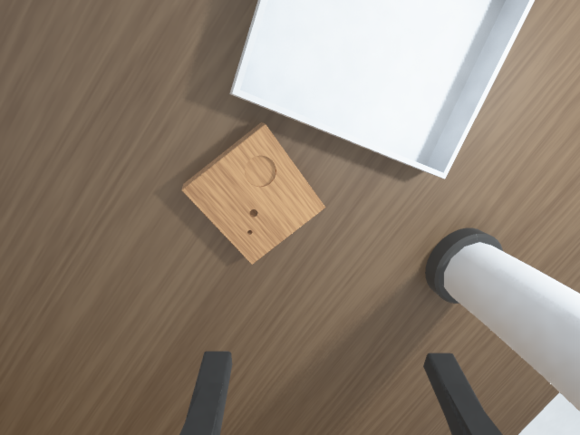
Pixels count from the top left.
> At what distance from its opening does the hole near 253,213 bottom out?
0.6 cm
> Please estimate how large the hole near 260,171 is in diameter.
2.7 cm
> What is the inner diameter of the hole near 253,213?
0.7 cm
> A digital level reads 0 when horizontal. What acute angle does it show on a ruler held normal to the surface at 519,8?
1 deg
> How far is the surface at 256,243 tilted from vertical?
90 deg
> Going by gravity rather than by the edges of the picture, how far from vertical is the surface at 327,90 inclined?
90 deg
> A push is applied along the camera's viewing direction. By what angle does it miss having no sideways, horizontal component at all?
24 deg
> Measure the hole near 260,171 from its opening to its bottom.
0.3 cm
